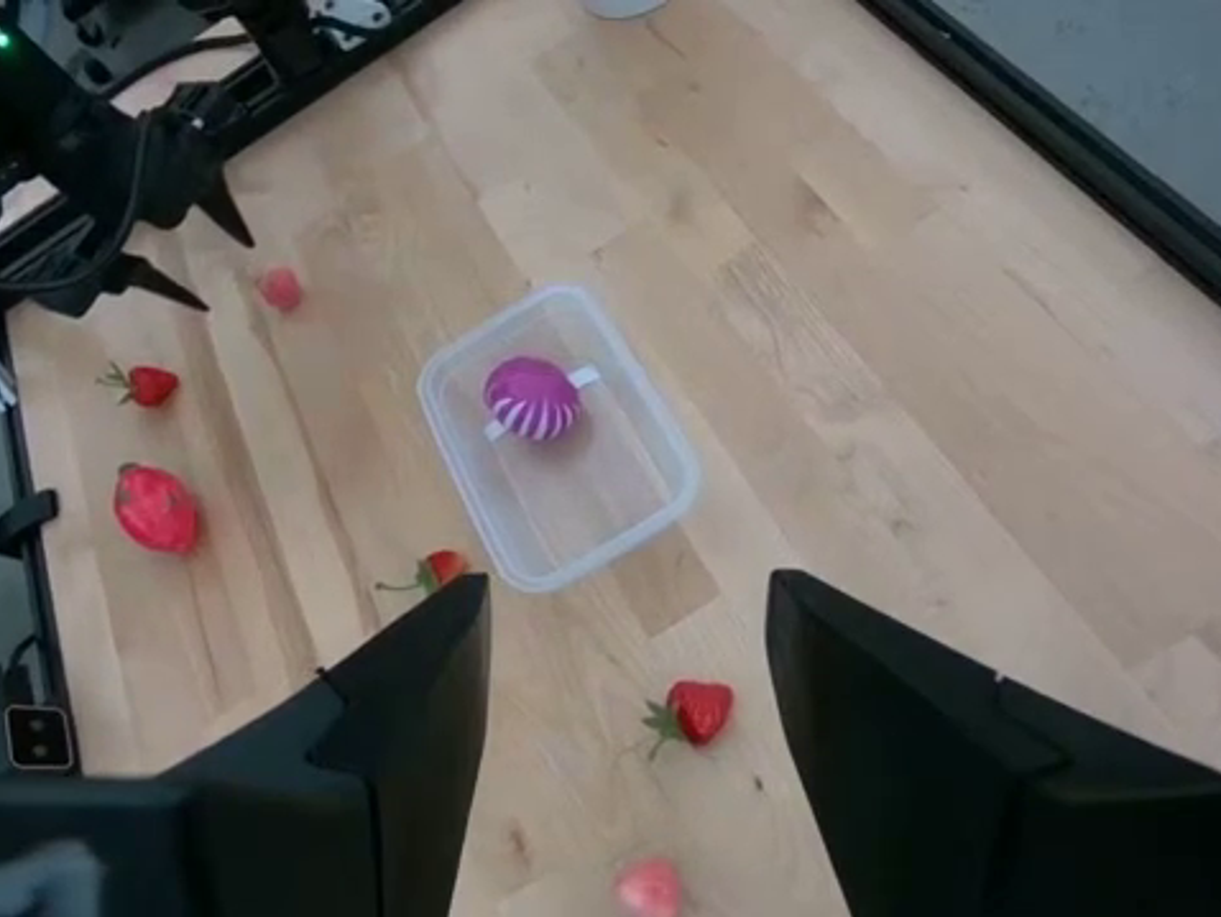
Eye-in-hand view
(1) Measure the small red strawberry near x=149, y=384 to the magenta ball near x=530, y=394, straight line. [millimeters]
Solution: 329 mm
(2) Between the small red strawberry near x=149, y=384 and the magenta ball near x=530, y=394, which is further from where the shot was taken?
Solution: The small red strawberry
(3) how wide is the magenta ball near x=530, y=394, more than 100 mm? (Y/N)
Solution: N
